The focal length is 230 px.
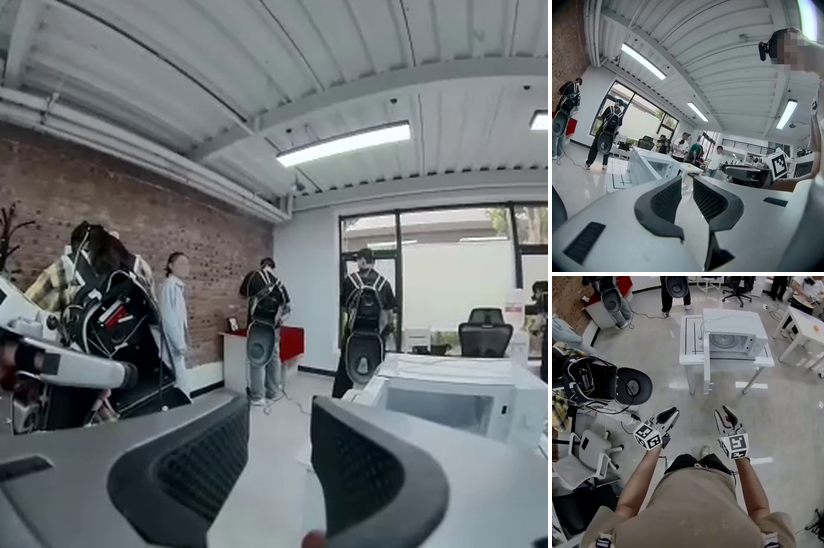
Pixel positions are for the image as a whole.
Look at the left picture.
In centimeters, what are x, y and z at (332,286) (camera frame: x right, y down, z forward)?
(93.5, 19.5, 364.0)

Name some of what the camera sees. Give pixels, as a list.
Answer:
- microwave (460, 395)

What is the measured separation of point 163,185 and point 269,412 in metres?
2.82

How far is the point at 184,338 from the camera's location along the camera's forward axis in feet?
6.56

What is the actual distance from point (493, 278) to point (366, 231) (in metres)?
2.05

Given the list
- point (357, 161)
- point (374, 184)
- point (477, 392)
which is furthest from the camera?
point (374, 184)

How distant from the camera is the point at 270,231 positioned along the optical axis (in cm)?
420.7

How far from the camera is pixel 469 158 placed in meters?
2.18

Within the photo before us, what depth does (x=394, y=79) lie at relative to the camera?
1313 mm

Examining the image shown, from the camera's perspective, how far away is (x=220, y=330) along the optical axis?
3072 mm

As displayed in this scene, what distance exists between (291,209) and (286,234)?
47.3 cm

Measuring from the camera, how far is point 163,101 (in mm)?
1717

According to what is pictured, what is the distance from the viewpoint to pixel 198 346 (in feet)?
9.07

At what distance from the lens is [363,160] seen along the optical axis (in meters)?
2.64

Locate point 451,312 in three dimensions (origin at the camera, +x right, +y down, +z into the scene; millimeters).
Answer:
(2547, 539, 2821)

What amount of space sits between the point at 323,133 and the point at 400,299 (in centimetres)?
252.8

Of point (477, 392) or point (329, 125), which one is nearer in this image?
point (477, 392)

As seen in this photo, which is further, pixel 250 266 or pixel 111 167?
pixel 250 266
